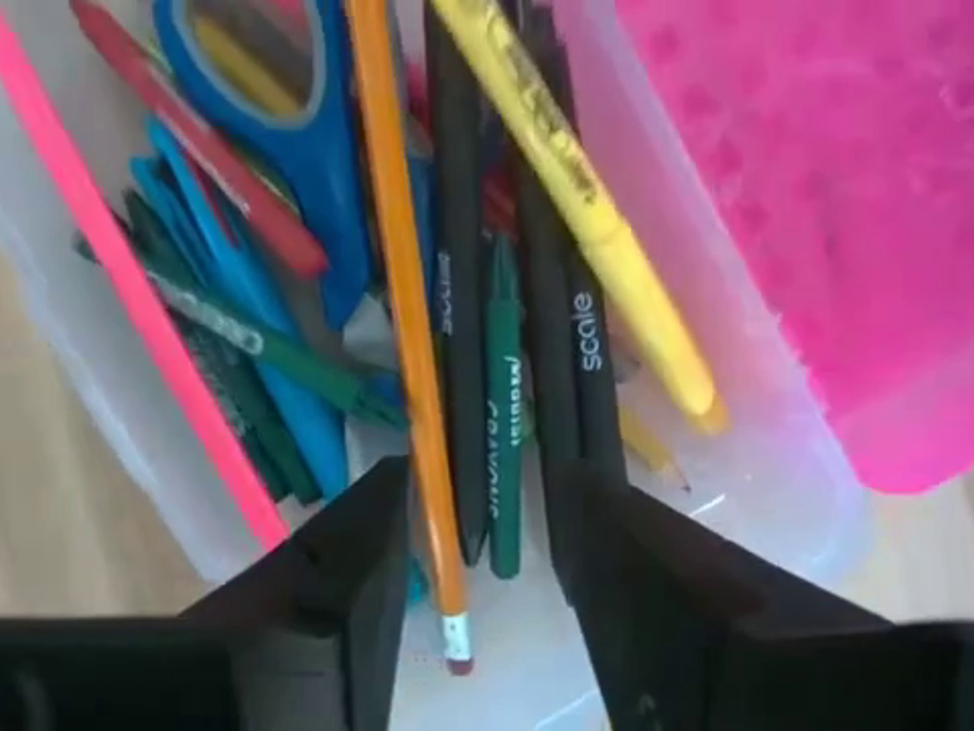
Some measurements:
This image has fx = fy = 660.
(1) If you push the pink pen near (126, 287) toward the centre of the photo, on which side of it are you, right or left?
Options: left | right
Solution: left
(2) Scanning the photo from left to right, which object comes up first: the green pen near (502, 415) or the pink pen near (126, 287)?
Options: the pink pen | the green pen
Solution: the pink pen
